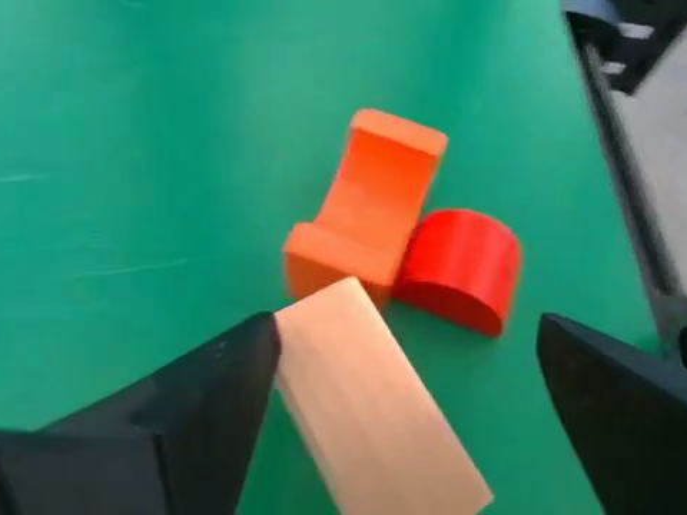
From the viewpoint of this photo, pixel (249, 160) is 15.5 centimetres away.
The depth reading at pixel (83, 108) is 16.0 centimetres.
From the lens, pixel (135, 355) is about 12.1 centimetres away.
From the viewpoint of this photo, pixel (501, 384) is 12.5 centimetres away.
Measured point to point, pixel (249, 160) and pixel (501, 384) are 10.4 centimetres apart.
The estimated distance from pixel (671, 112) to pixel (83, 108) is 167.3 centimetres.
